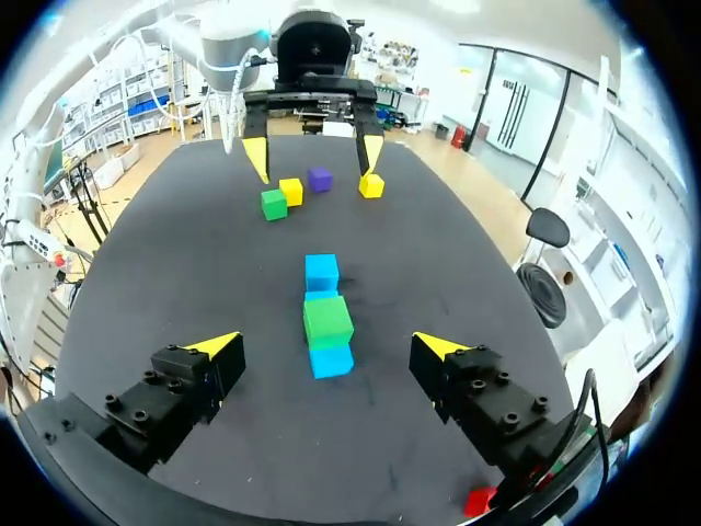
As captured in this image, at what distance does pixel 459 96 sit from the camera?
343.8 cm

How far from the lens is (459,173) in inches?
103.70

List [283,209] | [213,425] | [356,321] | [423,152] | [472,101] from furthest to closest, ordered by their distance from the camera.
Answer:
1. [472,101]
2. [423,152]
3. [283,209]
4. [356,321]
5. [213,425]

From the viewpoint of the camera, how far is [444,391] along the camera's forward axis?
6.5cm

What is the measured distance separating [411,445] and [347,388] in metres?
0.080

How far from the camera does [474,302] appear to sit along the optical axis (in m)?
0.255

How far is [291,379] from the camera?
0.174m

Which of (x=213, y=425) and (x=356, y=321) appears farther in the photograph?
(x=356, y=321)

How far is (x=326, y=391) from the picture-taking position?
0.560 ft

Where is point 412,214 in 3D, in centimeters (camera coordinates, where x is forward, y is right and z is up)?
(36.9, 12.9, 6.8)

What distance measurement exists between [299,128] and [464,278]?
130.65 inches

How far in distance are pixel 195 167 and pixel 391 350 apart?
49.6 cm

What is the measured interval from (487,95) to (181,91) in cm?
557.6

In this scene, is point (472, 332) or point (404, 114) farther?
point (404, 114)

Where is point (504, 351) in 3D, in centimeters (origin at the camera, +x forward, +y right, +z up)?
(20.6, 20.3, -11.6)

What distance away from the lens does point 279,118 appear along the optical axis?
3.326m

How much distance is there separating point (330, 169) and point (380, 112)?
12.519 ft

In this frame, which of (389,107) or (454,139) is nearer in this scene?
(389,107)

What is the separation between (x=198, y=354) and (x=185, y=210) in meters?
0.320

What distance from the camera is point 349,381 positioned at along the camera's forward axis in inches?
7.06

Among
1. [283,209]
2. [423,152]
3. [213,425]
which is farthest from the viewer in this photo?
[423,152]

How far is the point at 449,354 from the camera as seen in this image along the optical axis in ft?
0.232

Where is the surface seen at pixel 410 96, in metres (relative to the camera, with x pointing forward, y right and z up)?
(3.517, 1.434, 3.034)
